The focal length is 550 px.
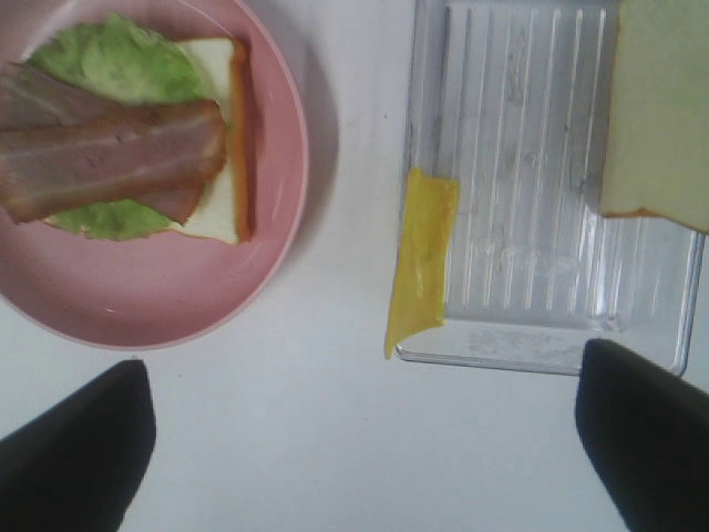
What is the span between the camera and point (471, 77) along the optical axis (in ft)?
0.964

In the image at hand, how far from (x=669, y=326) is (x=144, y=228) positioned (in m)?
0.288

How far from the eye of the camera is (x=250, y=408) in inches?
13.45

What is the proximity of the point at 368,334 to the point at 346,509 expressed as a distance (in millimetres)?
112

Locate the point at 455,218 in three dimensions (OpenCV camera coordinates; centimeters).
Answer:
(5.7, -1.5, 31.1)

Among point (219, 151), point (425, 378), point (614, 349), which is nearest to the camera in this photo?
point (614, 349)

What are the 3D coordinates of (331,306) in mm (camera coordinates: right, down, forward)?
(-13, 36, 327)

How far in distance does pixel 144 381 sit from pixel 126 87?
8.29 inches

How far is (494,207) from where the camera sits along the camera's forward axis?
309mm

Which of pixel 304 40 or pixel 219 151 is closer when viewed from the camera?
pixel 219 151

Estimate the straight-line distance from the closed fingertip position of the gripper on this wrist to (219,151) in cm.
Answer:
18.2

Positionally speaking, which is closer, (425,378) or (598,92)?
(598,92)

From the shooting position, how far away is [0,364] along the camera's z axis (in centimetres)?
34.9

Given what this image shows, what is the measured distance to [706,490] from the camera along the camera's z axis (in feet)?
0.267

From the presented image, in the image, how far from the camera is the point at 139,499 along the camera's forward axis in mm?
358

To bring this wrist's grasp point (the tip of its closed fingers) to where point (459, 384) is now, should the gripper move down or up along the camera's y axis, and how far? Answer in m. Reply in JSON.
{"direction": "down", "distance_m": 0.050}

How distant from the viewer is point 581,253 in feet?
0.986

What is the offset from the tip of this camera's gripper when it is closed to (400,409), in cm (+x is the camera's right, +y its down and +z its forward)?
(2.8, 6.6, 21.1)

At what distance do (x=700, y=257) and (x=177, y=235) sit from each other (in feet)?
0.959

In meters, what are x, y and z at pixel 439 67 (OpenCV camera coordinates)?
(0.045, -0.095, 0.294)

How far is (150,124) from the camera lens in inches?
10.97

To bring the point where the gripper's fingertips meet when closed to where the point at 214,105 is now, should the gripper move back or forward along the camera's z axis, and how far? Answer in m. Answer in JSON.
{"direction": "forward", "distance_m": 0.150}

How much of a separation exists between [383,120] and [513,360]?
155mm

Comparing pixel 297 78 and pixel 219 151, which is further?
pixel 297 78

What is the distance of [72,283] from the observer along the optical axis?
0.326 metres

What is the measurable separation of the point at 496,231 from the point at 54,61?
0.249 m

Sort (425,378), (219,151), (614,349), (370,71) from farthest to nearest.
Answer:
(425,378), (370,71), (219,151), (614,349)
